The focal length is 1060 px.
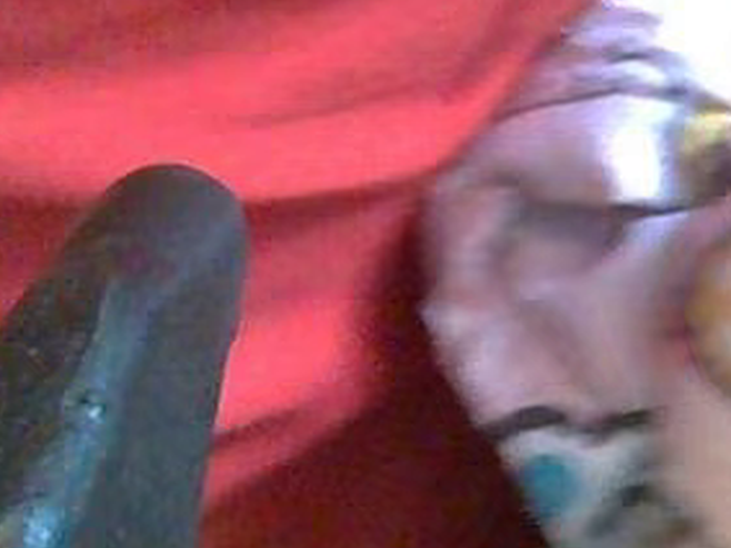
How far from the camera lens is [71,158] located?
0.572ft

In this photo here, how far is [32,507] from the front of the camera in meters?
0.062

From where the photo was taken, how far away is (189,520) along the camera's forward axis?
0.085 metres

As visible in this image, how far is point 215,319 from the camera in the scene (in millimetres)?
90

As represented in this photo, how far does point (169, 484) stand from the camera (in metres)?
0.077

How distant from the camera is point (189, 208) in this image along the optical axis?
0.298ft

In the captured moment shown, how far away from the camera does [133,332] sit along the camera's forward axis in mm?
71
